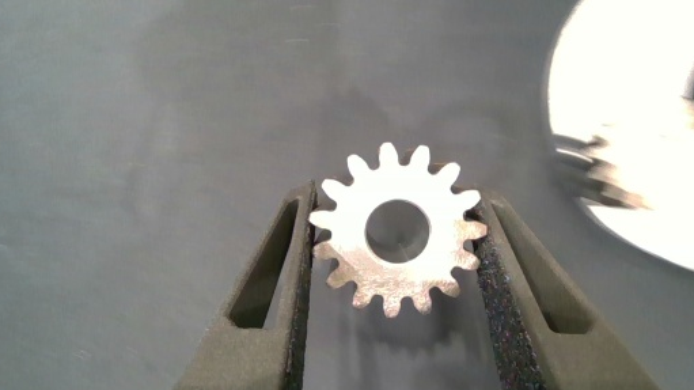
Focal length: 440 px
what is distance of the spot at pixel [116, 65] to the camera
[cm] about 19.0 cm
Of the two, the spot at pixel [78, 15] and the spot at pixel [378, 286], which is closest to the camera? the spot at pixel [378, 286]
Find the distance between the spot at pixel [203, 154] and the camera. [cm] about 19.0 cm
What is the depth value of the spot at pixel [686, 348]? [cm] about 19.1 cm
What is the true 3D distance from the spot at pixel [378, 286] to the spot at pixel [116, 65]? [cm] about 15.6 cm
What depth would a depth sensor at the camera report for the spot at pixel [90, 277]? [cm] about 19.0 cm
